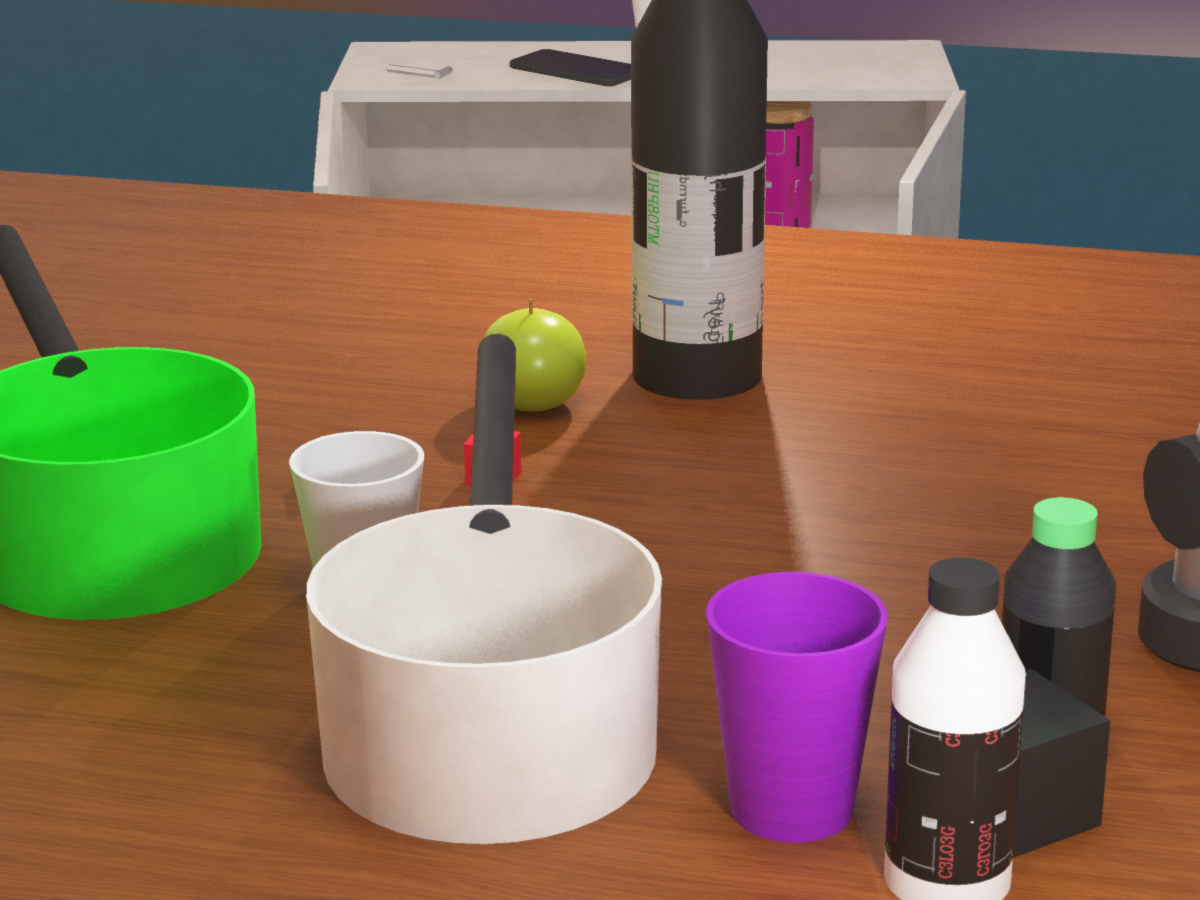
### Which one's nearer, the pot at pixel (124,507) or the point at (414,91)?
pot at pixel (124,507)

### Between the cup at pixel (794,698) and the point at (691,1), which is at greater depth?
point at (691,1)

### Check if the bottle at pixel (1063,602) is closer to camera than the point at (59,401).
Yep.

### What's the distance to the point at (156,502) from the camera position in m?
1.31

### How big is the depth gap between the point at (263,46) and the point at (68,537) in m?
4.49

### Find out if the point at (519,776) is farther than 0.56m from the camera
Yep.

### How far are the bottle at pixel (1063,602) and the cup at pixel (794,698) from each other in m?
0.16

